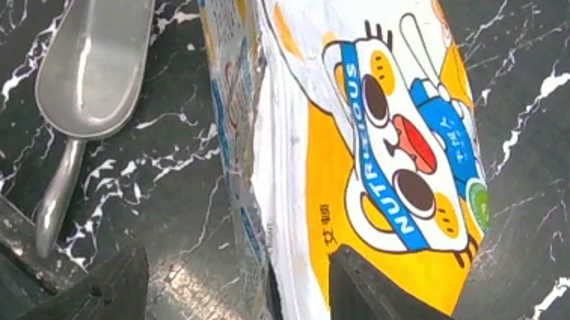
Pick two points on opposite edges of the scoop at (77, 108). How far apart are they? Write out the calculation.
Physical size ≈ 7.1 cm
Edge pixels: (34, 96), (124, 123)
Size in the image = √((124 − 34)² + (123 − 96)²) = 94 px
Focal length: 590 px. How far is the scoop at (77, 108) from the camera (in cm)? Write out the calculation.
Depth = focal length × physical size ÷ size in the image = 590 × 7.1 ÷ 94 = 44.6 cm
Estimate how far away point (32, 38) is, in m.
0.496
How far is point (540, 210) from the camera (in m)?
0.462
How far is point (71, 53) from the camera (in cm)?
47.4
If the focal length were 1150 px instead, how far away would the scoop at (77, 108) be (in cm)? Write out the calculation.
Depth = focal length × physical size ÷ size in the image = 1150 × 7.1 ÷ 94 = 86.9 cm
